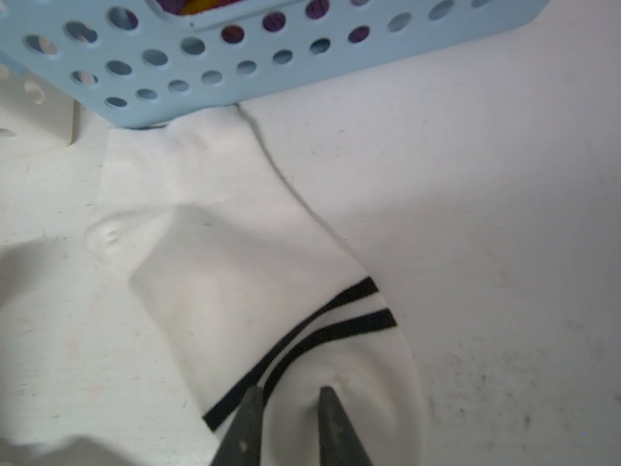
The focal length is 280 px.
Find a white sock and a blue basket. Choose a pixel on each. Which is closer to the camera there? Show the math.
White sock: at (194, 269), depth ≈ 12.2 cm
Blue basket: at (147, 65), depth ≈ 10.1 cm
Comparison: 10.1 < 12.2
Closer: blue basket
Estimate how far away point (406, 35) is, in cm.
10.8
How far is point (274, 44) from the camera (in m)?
0.101
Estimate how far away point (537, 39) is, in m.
0.115
